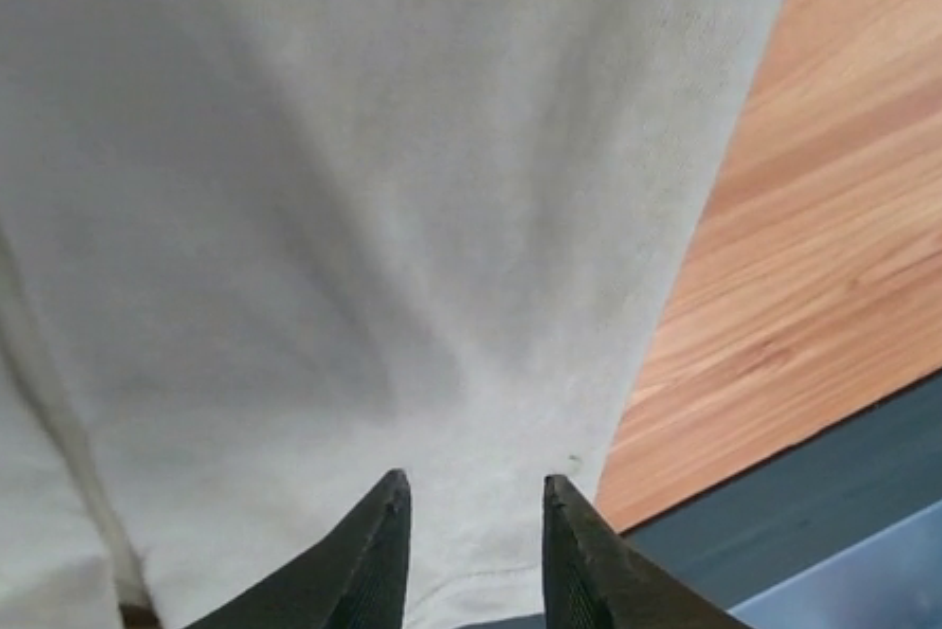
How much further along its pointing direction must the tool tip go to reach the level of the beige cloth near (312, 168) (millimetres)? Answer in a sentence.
Measured along the approach axis, the fingertips are short of the beige cloth near (312, 168) by 16 millimetres.
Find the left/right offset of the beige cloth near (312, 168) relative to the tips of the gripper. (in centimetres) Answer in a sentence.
The off-center distance of the beige cloth near (312, 168) from the gripper centerline is 2.2 centimetres to the left.
